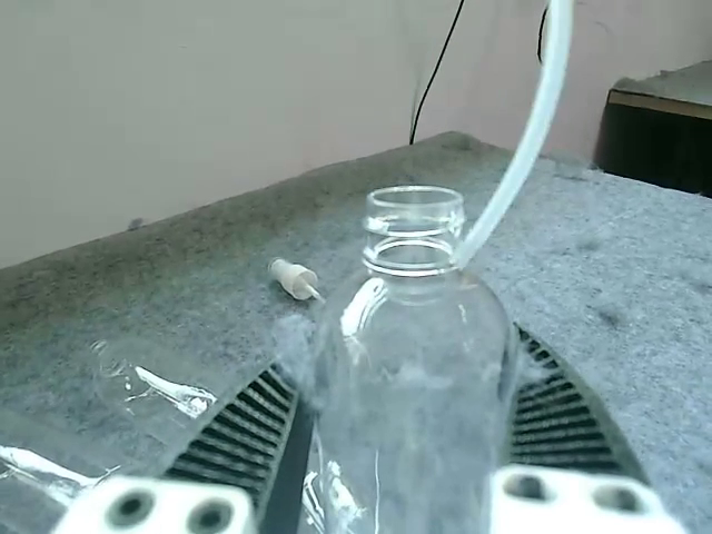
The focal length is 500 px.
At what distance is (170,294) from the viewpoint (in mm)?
428

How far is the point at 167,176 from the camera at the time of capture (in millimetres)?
540

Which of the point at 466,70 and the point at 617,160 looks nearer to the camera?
the point at 466,70

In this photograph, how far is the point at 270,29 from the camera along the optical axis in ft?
1.837

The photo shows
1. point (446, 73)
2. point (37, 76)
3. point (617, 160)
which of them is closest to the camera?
point (37, 76)

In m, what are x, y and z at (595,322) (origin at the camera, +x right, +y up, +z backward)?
(0.190, -0.046, -0.397)

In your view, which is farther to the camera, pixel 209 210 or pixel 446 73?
pixel 446 73

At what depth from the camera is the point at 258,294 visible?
430mm

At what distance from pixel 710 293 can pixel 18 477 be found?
0.521m

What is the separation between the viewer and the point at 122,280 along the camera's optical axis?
44.7 centimetres

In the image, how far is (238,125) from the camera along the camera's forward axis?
574mm

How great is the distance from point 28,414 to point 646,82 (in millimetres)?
1449

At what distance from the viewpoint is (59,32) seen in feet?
1.404

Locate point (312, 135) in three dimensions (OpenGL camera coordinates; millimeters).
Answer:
(-55, 166, -648)

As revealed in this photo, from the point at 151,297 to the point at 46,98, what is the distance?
0.657 feet

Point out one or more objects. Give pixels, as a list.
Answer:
- dip tube (523, 145)

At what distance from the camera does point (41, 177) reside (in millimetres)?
460

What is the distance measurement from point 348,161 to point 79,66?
0.371 metres
